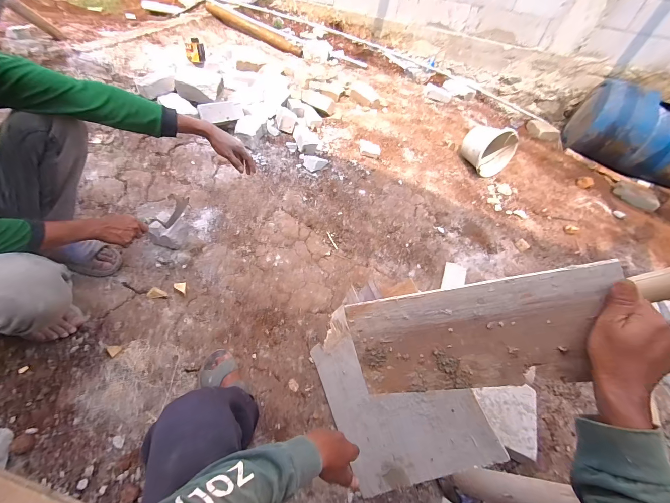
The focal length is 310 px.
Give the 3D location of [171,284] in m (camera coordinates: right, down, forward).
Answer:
(-0.537, 0.108, 1.012)

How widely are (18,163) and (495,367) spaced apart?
1.131m

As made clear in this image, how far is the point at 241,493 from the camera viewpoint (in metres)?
0.343

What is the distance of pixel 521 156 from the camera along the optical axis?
6.933 feet

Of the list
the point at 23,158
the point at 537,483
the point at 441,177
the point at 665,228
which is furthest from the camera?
the point at 665,228

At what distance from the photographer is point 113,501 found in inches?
26.49

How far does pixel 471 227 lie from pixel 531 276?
4.097 feet

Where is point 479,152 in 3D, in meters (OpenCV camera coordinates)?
(0.818, -0.564, 1.747)

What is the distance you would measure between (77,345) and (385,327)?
91.0 centimetres

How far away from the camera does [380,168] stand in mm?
1617

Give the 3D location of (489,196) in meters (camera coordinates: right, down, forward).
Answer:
(0.883, -0.313, 1.763)

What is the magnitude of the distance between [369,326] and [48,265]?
63.9cm

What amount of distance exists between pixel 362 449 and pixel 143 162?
1359 millimetres

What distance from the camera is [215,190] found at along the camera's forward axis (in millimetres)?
1304

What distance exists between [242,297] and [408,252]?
70.3 centimetres

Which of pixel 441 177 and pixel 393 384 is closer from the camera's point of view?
pixel 393 384

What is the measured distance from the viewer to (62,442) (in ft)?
2.399

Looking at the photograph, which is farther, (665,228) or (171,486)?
(665,228)

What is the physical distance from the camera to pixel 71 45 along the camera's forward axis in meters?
1.716

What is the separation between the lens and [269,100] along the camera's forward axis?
1.679m

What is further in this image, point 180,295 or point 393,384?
point 180,295

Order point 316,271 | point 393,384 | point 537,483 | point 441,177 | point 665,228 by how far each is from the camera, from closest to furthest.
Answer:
point 393,384 < point 537,483 < point 316,271 < point 441,177 < point 665,228

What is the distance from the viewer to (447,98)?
95.99 inches
